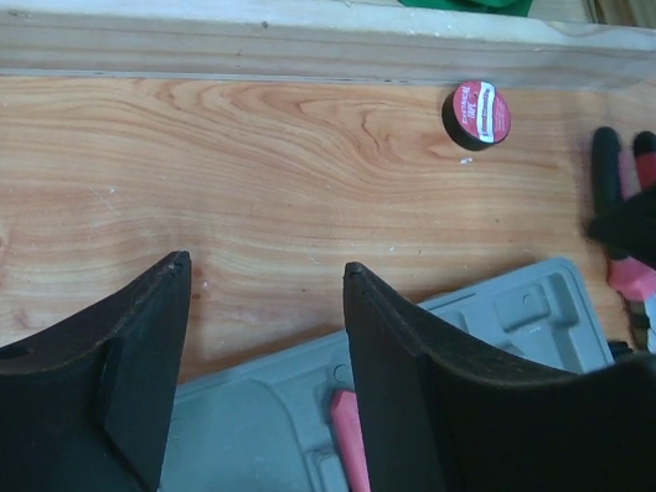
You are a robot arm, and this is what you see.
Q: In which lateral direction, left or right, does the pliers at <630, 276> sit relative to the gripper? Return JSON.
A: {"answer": "right"}
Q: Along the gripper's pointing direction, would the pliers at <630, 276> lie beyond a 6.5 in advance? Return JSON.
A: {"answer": false}
